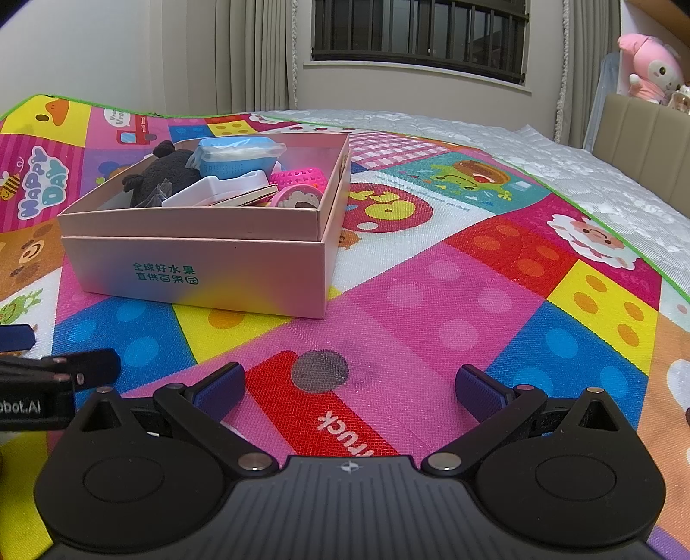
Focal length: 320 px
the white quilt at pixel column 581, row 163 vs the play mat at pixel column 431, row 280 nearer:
play mat
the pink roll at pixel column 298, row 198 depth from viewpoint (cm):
19.4
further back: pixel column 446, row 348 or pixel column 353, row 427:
pixel column 446, row 348
